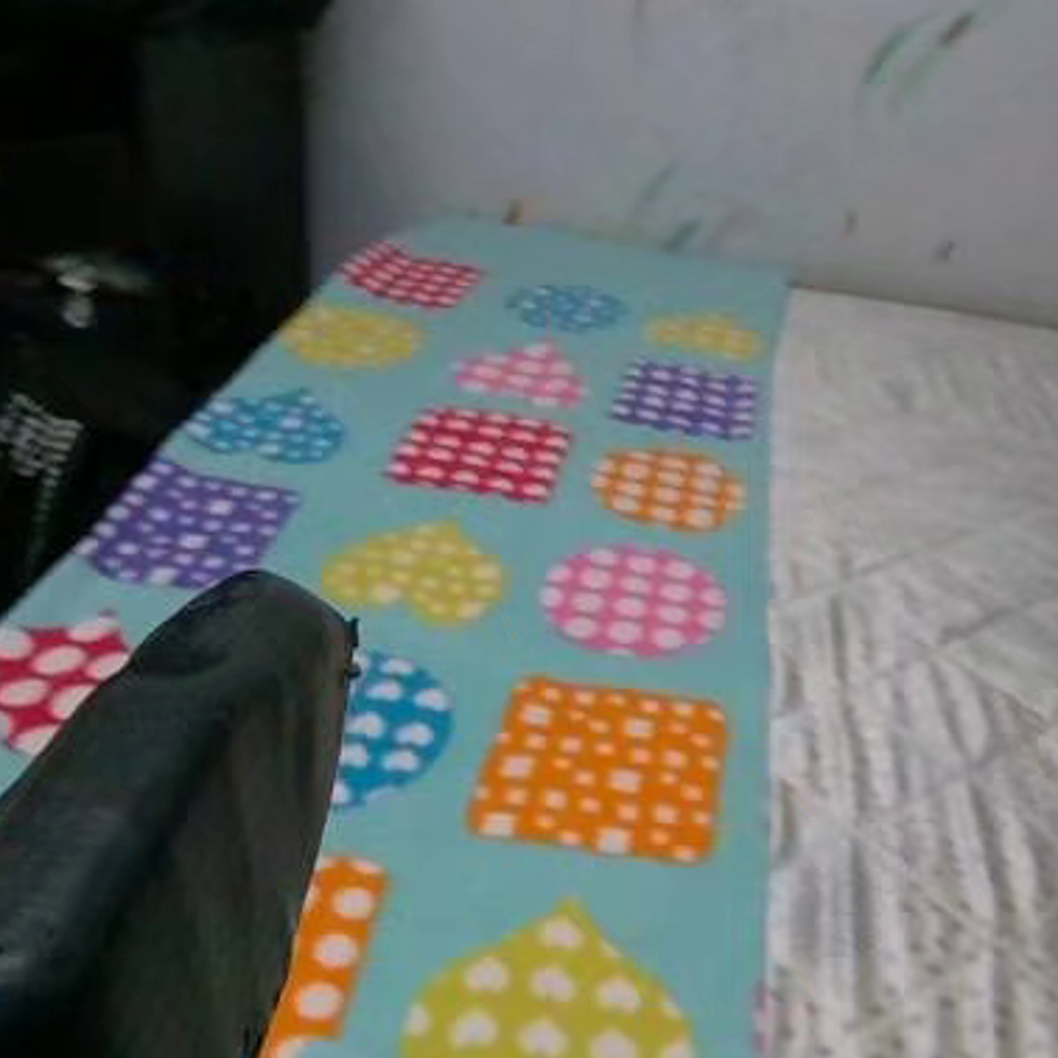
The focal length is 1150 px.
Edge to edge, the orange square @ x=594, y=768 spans 13.4 centimetres.
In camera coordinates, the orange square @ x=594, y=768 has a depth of 66.1 centimetres.
